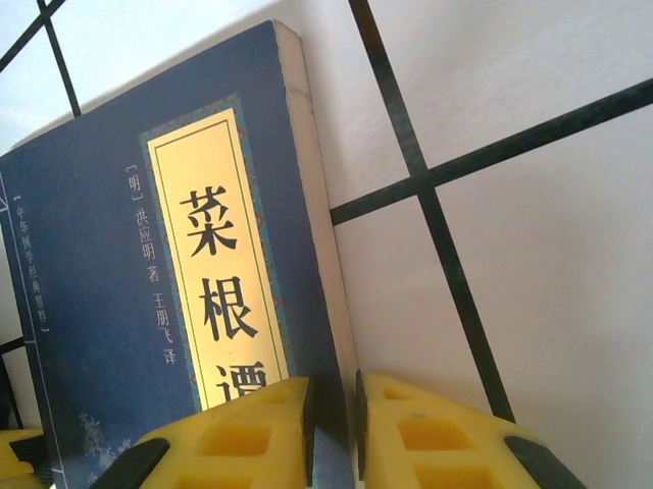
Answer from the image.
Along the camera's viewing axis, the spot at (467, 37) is 78 mm out.
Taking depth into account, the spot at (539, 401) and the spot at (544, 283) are 24 mm apart.
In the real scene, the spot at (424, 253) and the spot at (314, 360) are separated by 34 mm, point to point.
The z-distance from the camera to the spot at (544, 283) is 77 mm.
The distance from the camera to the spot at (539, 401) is 80 mm.
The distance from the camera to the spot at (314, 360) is 91 mm.
